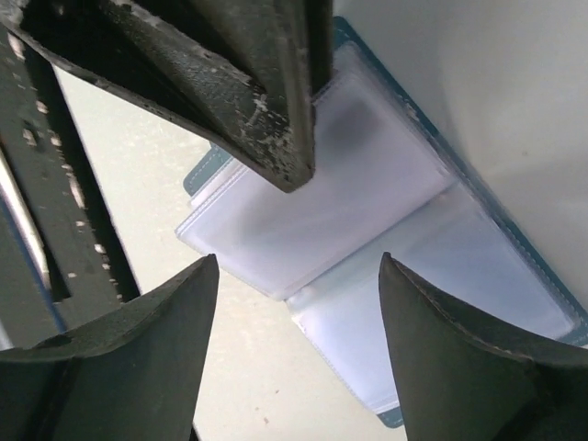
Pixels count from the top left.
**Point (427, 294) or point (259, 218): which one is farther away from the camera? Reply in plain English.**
In terms of distance to the camera, between point (427, 294) and point (259, 218) the larger belongs to point (259, 218).

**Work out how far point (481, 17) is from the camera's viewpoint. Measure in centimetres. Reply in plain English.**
Looking through the camera, point (481, 17) is about 13.2 centimeters away.

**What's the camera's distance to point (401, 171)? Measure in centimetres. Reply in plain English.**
The depth at point (401, 171) is 14.5 centimeters.

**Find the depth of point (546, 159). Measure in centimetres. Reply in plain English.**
In this image, the depth of point (546, 159) is roughly 14.0 centimeters.

